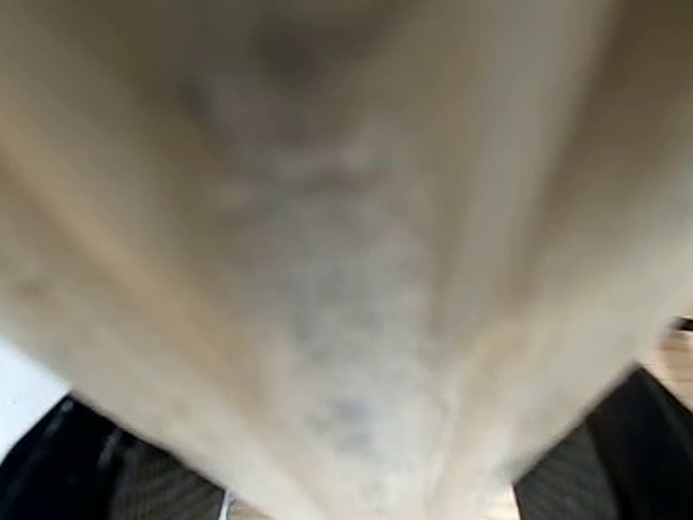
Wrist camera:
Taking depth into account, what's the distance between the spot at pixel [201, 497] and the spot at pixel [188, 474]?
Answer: Around 7 millimeters
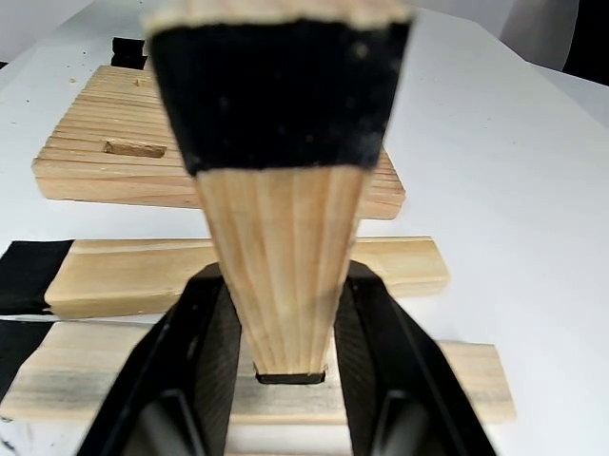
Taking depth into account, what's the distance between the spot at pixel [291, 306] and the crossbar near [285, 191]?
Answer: Around 30 millimeters
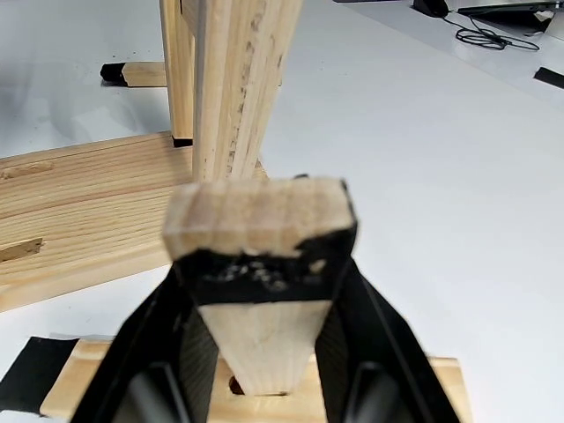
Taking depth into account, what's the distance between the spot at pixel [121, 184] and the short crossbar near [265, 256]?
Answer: Around 201 millimeters
